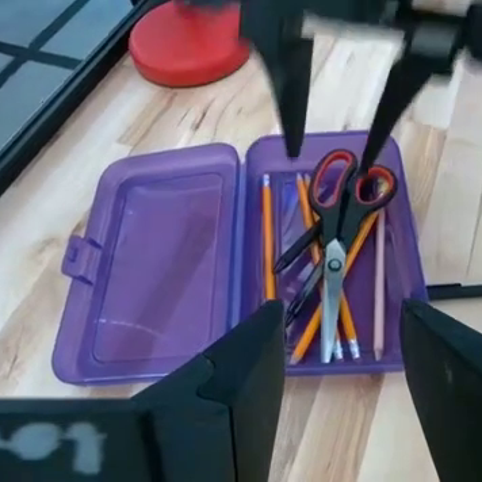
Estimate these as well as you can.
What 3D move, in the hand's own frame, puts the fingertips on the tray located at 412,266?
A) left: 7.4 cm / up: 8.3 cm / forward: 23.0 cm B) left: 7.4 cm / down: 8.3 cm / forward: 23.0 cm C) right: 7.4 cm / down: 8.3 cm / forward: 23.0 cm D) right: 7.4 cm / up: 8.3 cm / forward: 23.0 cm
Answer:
C
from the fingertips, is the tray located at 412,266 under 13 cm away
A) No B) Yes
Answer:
A
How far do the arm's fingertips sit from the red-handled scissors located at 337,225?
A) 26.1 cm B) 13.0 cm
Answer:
A
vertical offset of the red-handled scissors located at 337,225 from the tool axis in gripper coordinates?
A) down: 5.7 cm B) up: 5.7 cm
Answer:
A
